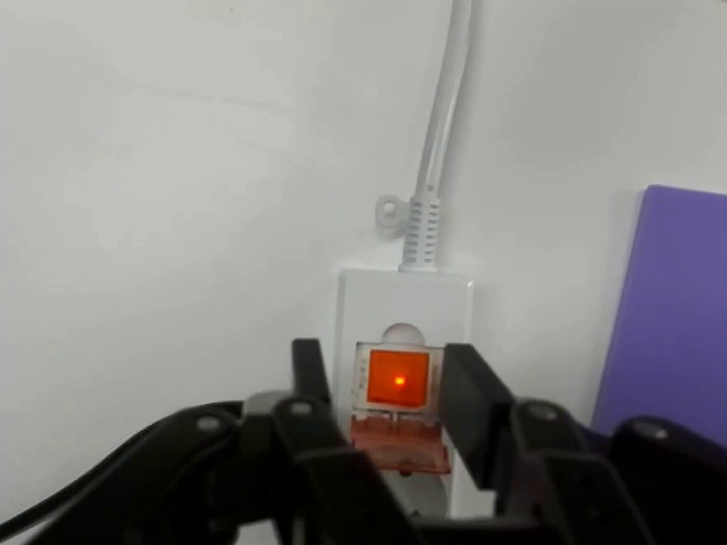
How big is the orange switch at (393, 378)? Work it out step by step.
True size ≈ 2.1 cm
Edge pixels: (368, 377), (427, 380)
Apparent size = √((427 - 368)² + (380 - 377)²) = 59 px
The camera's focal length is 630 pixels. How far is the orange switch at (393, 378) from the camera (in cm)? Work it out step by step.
Distance from the camera = focal length · true size / apparent size = 630 · 2.1 / 59 = 22.4 cm
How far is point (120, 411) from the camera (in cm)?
28.4
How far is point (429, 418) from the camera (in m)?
0.230
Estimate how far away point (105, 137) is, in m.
0.276
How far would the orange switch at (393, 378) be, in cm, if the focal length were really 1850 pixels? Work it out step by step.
Distance from the camera = focal length · true size / apparent size = 1850 · 2.1 / 59 = 65.8 cm
